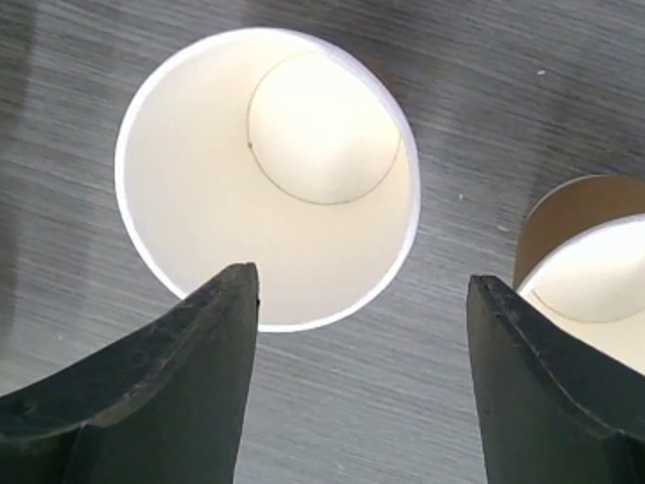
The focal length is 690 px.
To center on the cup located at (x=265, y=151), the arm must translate left.
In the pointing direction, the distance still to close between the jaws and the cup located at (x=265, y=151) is 115 millimetres.
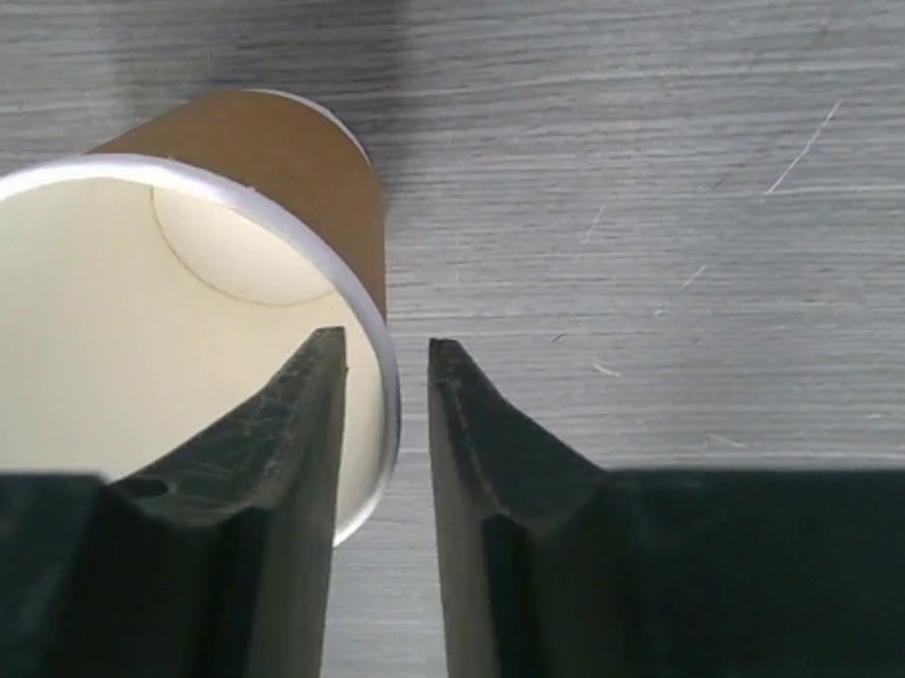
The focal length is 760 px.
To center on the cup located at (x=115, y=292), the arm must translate left.
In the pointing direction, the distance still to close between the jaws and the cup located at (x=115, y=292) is 30 millimetres.
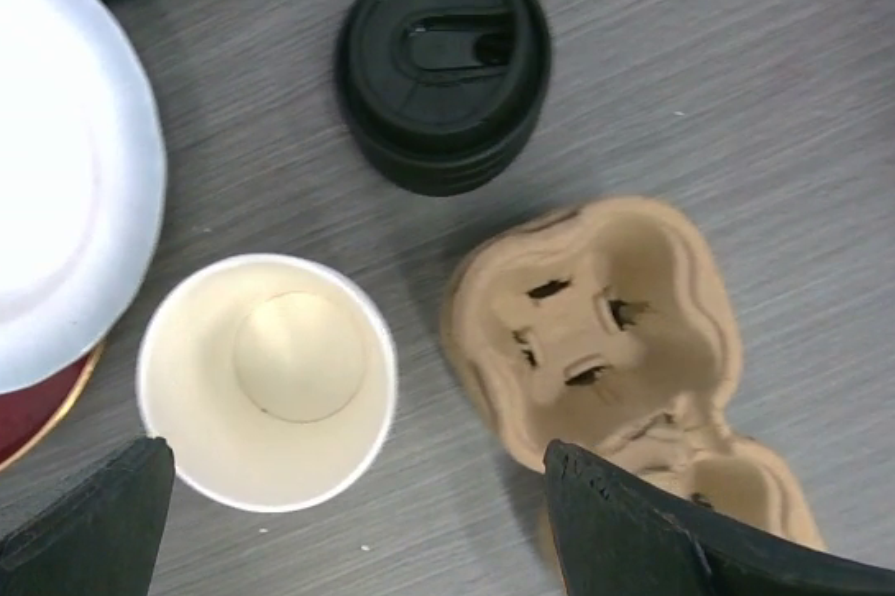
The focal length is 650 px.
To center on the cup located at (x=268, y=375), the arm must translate left.
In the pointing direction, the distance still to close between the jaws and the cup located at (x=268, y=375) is 118 millimetres.
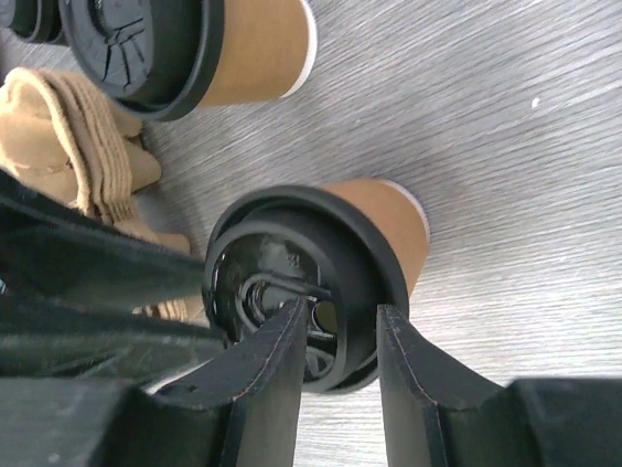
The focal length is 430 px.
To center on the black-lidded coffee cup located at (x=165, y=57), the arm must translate left.
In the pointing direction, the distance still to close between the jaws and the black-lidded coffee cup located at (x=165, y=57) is 88 millimetres.
